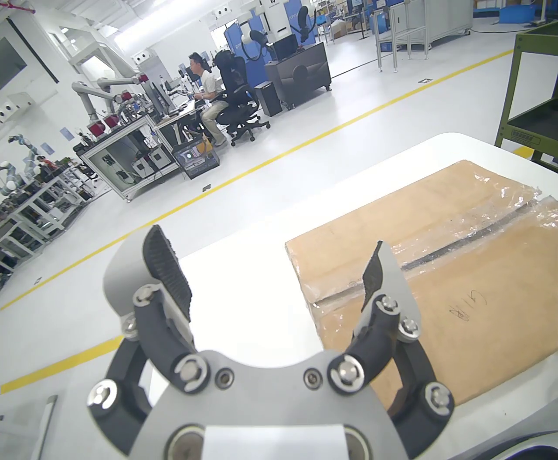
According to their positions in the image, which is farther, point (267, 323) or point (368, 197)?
point (368, 197)

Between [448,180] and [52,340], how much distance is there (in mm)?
2644

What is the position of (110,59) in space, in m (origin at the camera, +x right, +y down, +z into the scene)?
(-3.613, -3.889, 4.283)

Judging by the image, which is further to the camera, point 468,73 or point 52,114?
point 52,114

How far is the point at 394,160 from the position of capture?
1.986ft

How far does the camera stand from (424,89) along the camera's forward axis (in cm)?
215.2

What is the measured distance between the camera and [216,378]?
0.190 feet

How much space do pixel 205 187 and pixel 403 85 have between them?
2715mm

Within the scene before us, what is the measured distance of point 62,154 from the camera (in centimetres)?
419.8

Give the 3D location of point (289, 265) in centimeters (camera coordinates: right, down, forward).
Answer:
(4.5, 8.1, 50.2)

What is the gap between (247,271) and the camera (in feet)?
1.776

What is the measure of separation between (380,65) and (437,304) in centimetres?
413.2

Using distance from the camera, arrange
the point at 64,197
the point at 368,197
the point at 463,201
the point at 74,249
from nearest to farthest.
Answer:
the point at 463,201 → the point at 368,197 → the point at 74,249 → the point at 64,197

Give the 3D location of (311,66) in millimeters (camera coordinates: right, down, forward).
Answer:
(594, -2405, 2915)

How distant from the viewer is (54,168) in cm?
360.0

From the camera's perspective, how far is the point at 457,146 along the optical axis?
0.545m

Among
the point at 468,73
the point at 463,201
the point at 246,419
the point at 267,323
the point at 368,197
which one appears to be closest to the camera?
the point at 246,419

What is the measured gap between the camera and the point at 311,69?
2940 mm

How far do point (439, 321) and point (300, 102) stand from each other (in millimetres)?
3745

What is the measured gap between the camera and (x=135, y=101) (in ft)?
8.970

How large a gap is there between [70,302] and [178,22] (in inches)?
254.81

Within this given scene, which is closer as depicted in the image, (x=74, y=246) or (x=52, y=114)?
(x=74, y=246)

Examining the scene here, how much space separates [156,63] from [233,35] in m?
2.912
